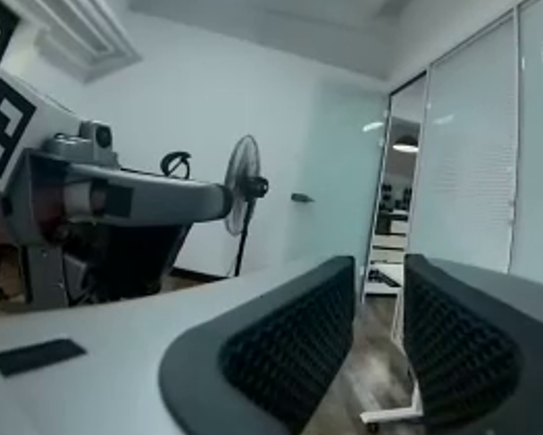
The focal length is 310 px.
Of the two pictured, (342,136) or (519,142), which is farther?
(342,136)

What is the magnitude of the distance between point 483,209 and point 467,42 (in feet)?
4.10

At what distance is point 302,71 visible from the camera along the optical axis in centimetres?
314.8

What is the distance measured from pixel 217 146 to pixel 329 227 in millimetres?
1382

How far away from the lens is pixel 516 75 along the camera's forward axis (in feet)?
3.97

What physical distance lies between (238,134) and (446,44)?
2.17 m

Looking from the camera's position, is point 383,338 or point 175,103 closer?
point 383,338

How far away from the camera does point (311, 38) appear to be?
3125 millimetres

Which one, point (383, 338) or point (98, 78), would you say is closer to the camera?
point (383, 338)

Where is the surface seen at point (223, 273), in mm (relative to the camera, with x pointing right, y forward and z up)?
(-467, 3329, -548)

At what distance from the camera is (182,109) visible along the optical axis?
3.15m

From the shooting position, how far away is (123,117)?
315.4 cm

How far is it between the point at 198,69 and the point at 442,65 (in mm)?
2439

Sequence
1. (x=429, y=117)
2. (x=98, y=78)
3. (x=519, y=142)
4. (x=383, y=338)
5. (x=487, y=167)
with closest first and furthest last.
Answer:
(x=519, y=142)
(x=487, y=167)
(x=429, y=117)
(x=383, y=338)
(x=98, y=78)

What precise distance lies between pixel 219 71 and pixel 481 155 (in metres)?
2.67

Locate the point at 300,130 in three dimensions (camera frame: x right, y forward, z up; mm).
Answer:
(276, 3191, 881)

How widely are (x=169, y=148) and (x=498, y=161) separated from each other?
9.449ft

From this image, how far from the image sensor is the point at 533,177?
1153 millimetres

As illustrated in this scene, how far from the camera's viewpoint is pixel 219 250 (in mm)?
3302

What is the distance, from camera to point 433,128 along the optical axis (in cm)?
213.5

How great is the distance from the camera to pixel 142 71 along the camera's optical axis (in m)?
3.12

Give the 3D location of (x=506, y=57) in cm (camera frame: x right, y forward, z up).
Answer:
(133.0, 129.3, 85.4)

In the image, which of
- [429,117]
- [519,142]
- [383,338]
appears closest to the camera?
[519,142]
